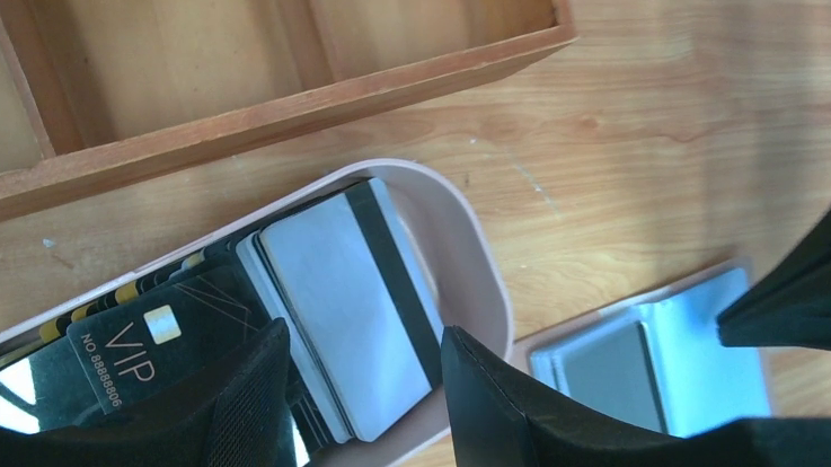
**Which way should the gripper move sideways to back away from the black VIP card located at 147,340, left or right, from the camera's view?**
right

**Suppose two grippers wait at opposite side edges of the image. Which one, right or left, has the shorter reach to the black VIP card located at 147,340?**
left

